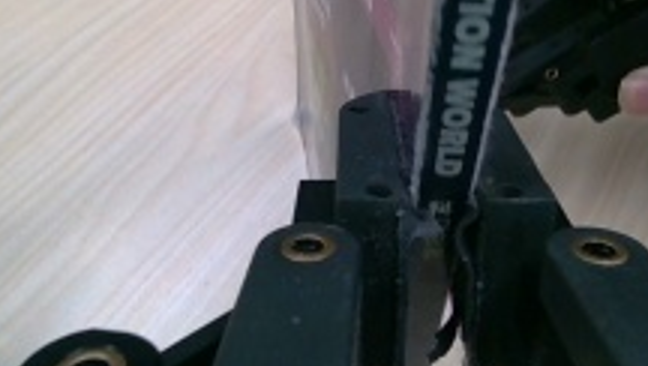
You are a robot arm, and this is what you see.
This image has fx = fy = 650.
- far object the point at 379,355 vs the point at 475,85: The point at 379,355
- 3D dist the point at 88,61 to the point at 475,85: 0.341 m
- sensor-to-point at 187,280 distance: 0.286 m
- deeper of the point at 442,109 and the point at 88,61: The point at 88,61
